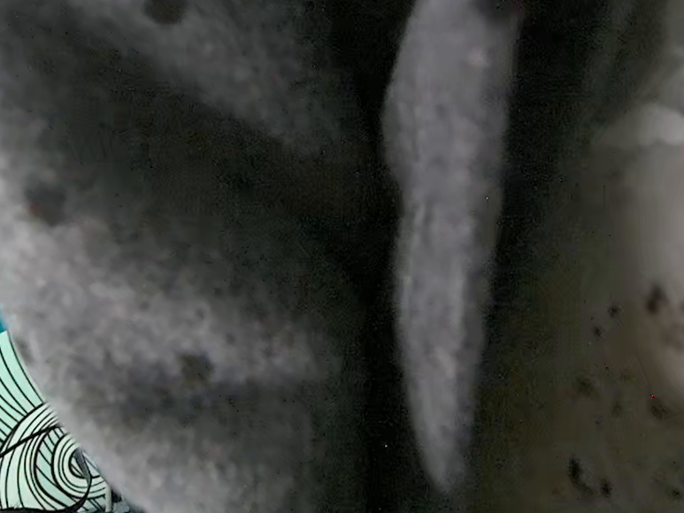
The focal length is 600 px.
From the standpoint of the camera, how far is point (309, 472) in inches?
3.02

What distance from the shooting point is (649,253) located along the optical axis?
5.9 centimetres

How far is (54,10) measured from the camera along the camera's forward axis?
52 mm

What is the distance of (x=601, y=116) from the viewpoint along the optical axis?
0.061 m

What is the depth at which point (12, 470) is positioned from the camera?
74.3 centimetres

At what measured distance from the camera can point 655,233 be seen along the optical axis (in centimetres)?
5.8

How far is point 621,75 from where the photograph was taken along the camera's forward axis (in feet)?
0.189
